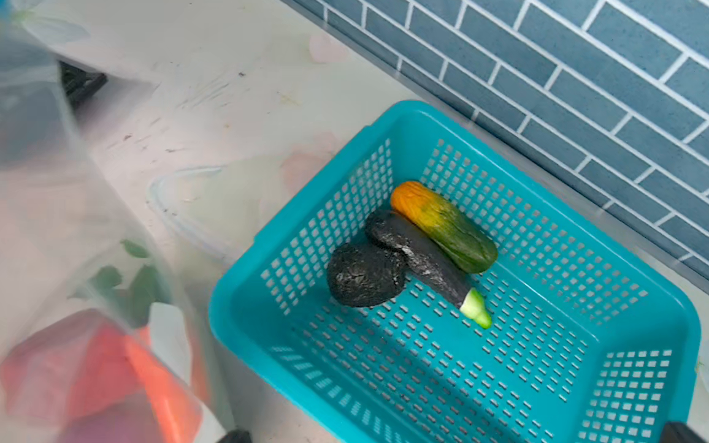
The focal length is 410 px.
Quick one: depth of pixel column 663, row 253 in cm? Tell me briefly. 48.5 cm or so.
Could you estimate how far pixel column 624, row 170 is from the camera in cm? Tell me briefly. Around 44.9 cm.
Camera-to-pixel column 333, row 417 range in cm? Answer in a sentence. I'd say 28.6 cm.
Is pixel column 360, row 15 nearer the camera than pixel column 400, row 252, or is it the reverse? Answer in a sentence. It looks like pixel column 400, row 252 is nearer.
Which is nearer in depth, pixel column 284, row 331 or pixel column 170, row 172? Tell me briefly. Pixel column 284, row 331.
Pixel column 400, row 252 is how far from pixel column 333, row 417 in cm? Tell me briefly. Roughly 16.0 cm.
